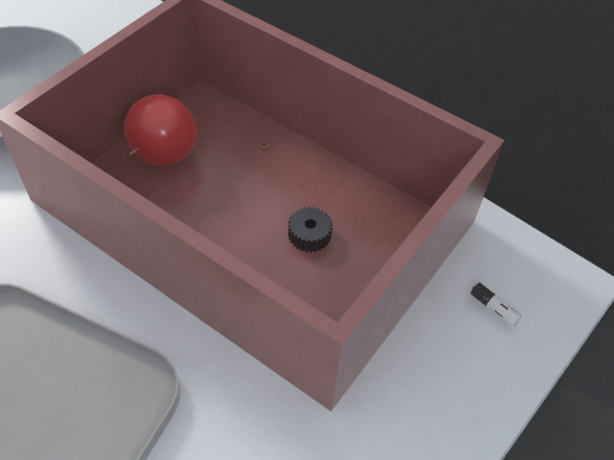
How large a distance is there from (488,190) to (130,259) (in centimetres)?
74.5

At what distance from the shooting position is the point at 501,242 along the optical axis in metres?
0.709

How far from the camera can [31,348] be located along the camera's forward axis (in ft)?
2.018

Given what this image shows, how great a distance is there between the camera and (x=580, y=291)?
2.219 ft

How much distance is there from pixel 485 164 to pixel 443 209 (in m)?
0.069

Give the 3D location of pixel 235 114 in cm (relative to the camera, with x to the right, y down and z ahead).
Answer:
(-8.3, -13.3, 80.4)

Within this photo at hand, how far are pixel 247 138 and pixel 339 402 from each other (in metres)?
0.325

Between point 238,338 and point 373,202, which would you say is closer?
point 238,338

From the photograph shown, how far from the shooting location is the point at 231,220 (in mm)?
710

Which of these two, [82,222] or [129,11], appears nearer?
[82,222]

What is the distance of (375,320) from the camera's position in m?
0.554

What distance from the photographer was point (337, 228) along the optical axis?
0.709 m

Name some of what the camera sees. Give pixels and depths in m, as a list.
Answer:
- battery (496, 304): 0.648 m

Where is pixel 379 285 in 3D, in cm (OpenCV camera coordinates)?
(5.5, 4.2, 52.9)

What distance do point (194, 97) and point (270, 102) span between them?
9.9cm

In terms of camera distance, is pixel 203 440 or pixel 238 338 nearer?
pixel 203 440

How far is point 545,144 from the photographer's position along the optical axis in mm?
1068

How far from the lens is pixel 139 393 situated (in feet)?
1.946
